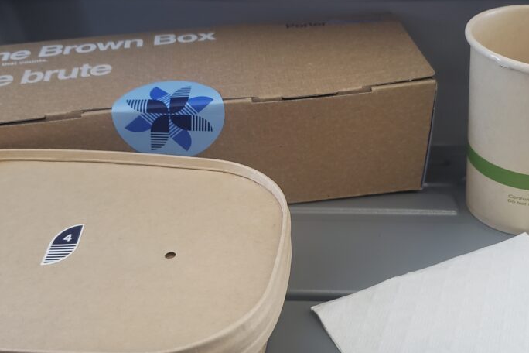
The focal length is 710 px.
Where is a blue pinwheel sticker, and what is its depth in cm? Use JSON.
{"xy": [170, 117], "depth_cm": 33.2}
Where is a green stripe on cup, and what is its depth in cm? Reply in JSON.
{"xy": [522, 177], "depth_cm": 33.0}
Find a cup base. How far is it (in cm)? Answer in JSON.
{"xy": [509, 227], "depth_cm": 35.2}
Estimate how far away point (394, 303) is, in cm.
31.2
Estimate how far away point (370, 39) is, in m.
0.371
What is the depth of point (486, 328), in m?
0.298
